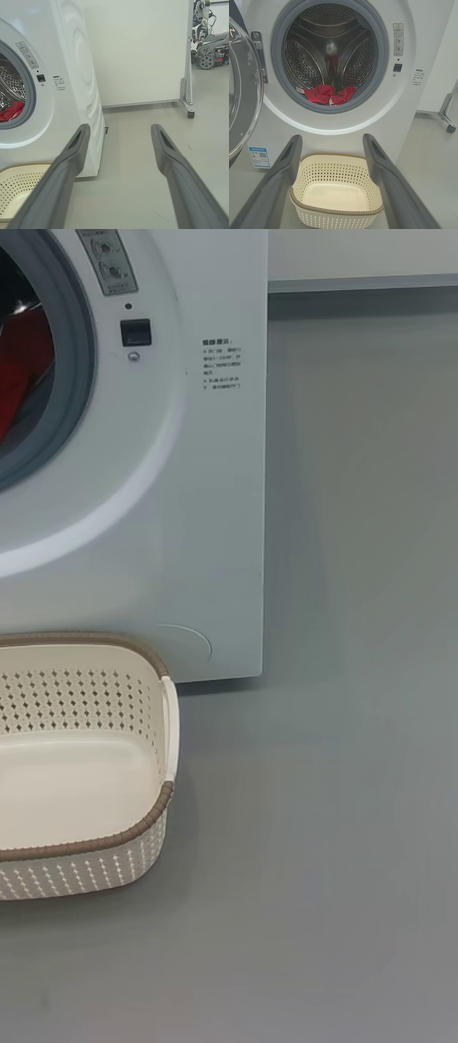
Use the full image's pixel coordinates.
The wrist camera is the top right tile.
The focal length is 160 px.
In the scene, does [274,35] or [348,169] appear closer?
[274,35]

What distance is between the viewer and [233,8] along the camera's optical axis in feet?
1.02

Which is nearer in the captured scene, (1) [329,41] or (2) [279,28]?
(2) [279,28]

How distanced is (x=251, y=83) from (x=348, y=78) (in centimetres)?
56.0

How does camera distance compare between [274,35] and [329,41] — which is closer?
[274,35]

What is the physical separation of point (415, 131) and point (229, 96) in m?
1.10

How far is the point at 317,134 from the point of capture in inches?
21.21

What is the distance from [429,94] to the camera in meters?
1.19

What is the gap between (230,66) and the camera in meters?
0.29

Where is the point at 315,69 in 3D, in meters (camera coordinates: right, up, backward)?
(-0.131, 0.207, -0.728)

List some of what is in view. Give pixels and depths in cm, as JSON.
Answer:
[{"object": "basket", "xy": [332, 155], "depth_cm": 57.8}]

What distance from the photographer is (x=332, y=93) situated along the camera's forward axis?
22.93 inches

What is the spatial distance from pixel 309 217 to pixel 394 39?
534 millimetres

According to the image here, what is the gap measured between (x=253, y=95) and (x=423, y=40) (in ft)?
1.44

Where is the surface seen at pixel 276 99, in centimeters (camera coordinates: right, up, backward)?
(-21.6, 4.8, -49.0)

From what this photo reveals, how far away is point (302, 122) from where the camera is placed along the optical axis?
53.3cm

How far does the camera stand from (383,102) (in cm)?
51.6

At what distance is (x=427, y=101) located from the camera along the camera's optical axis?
3.990 feet
